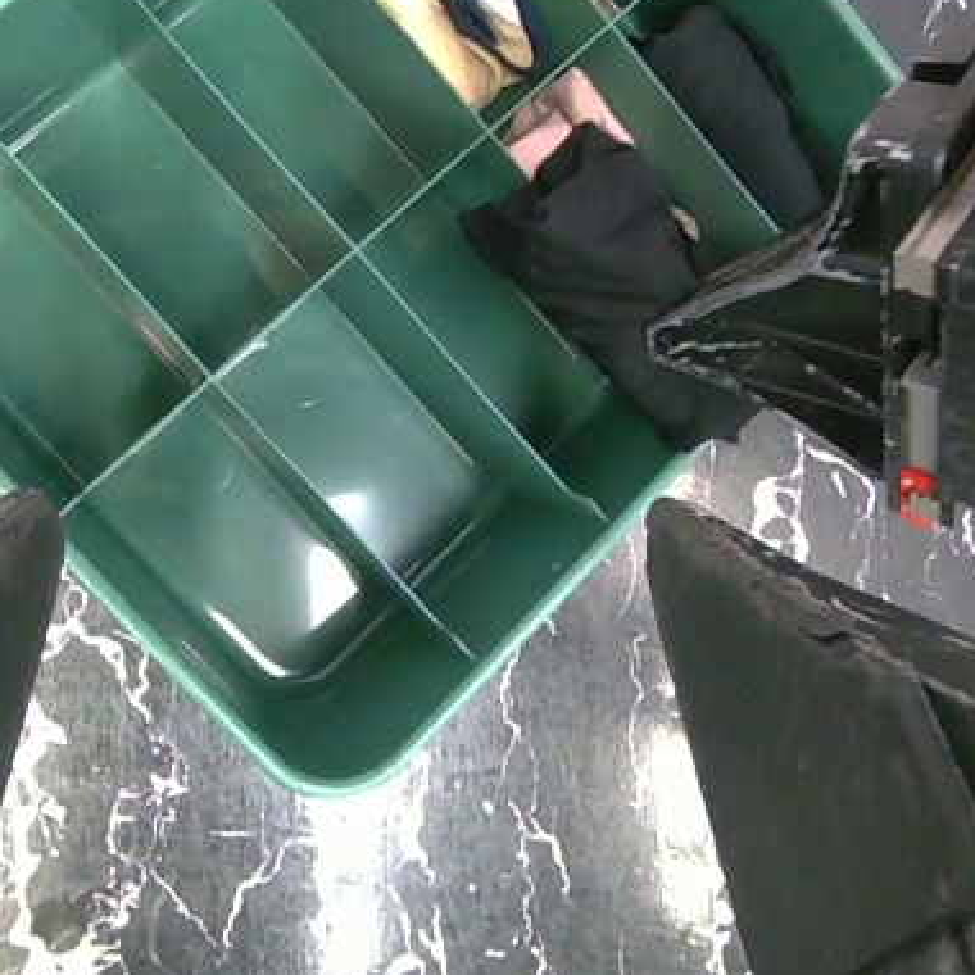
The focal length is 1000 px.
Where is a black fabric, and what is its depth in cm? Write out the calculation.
Location: (591, 245)
Edges: (579, 344), (685, 240)
Size in pixels = sqrt((685 - 579)**2 + (344 - 240)**2) = 148 px
Physical size ~ 4.5 cm
Distance from the camera = focal length * physical size / size in pixels = 1000 * 4.5 / 148 = 30.4 cm
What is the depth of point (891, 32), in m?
0.441
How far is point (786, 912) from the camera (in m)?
0.099
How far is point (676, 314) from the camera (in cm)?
28.1
